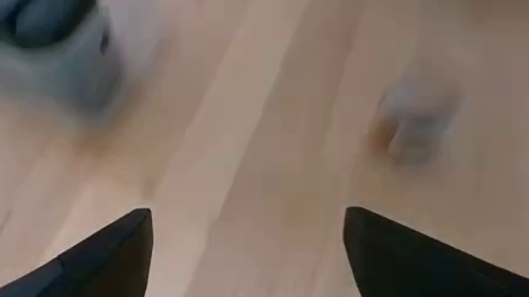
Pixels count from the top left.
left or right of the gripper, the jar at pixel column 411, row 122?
right
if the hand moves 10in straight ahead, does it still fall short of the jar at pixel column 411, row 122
no
